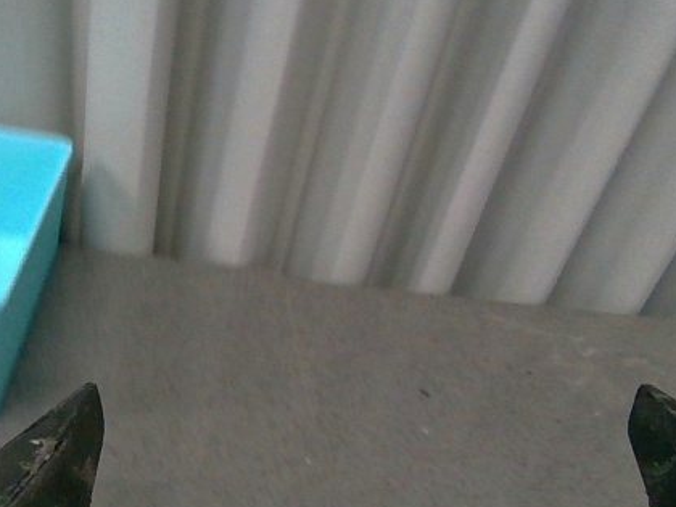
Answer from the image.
From where the picture was taken, the spot at (570, 58) is about 614mm away.
The camera is separated from the spot at (523, 482) by 476mm.
The distance from the camera to the spot at (644, 179) is 688mm.
From where the picture was taken, the spot at (126, 237) is about 592mm away.
Weighing the spot at (671, 71) against the spot at (160, 483) for camera distance, the nearer is the spot at (160, 483).
The scene depth at the spot at (390, 81) is 556mm.
